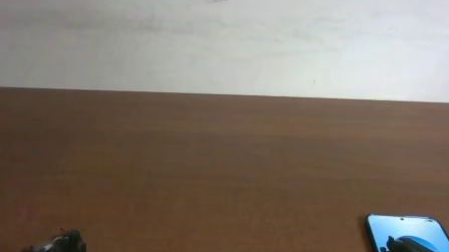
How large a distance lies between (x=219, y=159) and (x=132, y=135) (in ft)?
0.476

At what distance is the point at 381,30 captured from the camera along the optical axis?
55.9cm

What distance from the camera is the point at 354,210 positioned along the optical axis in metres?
0.351

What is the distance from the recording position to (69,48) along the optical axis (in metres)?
0.618

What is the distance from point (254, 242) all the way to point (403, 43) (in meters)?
0.463

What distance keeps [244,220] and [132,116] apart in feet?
0.980

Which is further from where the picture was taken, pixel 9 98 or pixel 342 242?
pixel 9 98

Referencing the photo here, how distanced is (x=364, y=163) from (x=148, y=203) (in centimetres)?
28.6

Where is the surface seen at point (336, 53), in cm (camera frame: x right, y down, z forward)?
(20.2, -13.1, 58.4)

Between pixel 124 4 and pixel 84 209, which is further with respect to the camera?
pixel 124 4

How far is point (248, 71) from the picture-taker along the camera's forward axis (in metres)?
0.612

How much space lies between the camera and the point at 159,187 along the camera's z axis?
0.387 m

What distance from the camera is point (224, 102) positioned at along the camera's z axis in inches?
23.67

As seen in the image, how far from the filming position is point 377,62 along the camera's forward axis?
0.585 metres

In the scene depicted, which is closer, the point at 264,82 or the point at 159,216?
the point at 159,216

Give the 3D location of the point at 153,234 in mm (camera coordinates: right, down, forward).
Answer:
(-69, 108, 324)

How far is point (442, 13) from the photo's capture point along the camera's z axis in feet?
1.761
